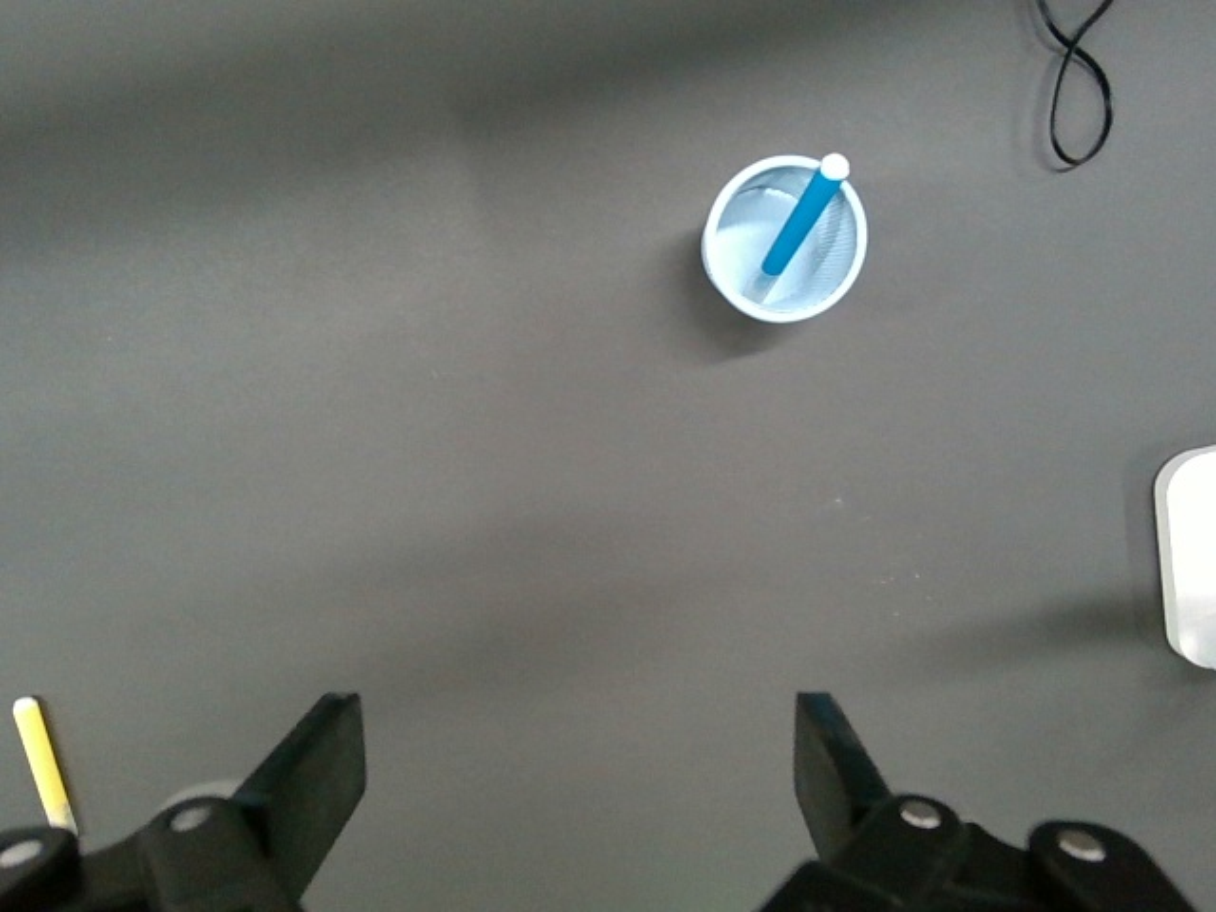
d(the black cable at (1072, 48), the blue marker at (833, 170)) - 232 millimeters.
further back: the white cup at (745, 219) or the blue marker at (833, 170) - The white cup.
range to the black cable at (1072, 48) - 470 millimeters.
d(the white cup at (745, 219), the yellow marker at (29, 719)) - 684 millimeters.
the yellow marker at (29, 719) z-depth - 595 millimeters.
